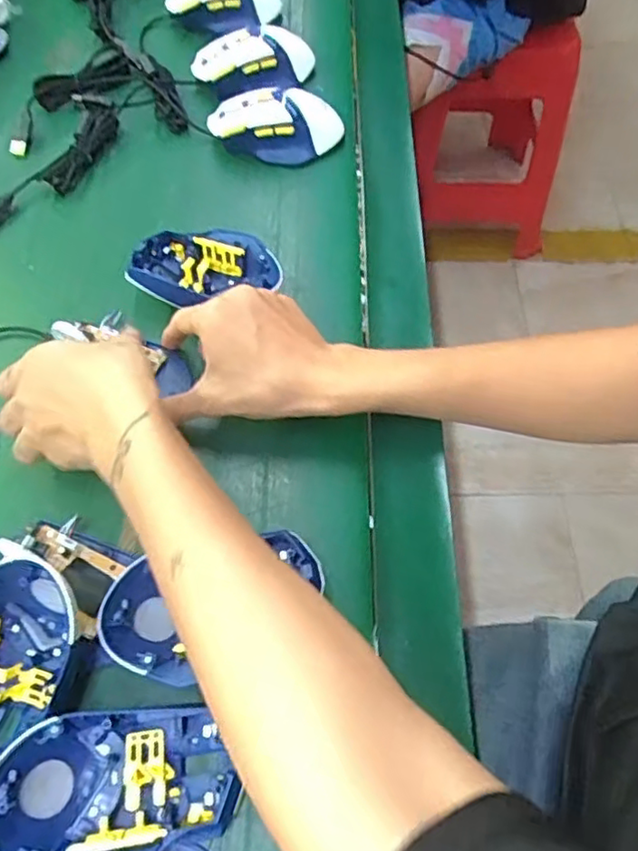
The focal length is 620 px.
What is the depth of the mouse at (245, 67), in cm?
61.4
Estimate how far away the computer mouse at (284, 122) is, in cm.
56.8
